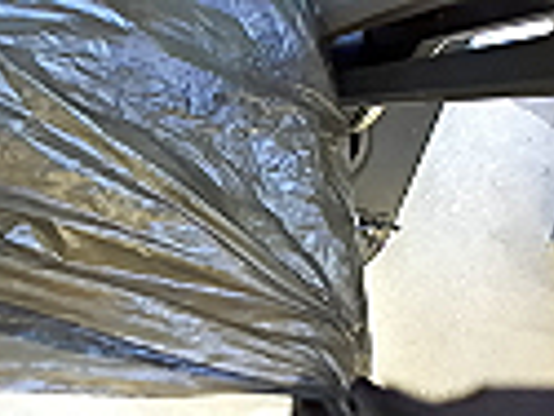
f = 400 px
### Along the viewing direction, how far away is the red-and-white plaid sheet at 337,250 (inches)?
not in this picture

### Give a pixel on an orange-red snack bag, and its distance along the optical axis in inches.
not found

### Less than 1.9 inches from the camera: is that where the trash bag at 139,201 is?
no

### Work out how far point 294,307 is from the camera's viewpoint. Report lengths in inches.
5.2

